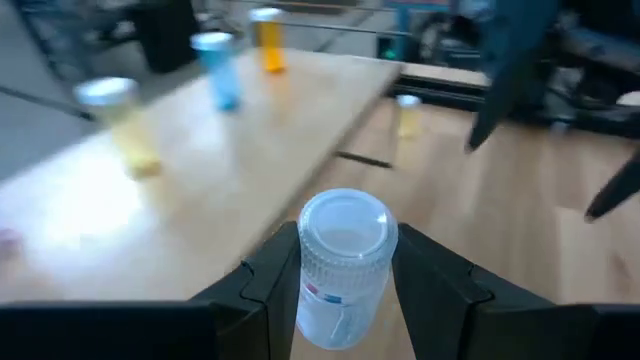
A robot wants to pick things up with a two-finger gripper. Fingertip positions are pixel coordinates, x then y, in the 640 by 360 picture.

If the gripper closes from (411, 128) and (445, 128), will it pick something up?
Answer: No

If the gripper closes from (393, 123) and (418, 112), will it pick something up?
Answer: Yes

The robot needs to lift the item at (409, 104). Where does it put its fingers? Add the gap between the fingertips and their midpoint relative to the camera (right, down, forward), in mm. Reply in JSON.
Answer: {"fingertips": [[388, 118], [425, 116]], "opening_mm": 57, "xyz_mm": [129, -100, 496]}

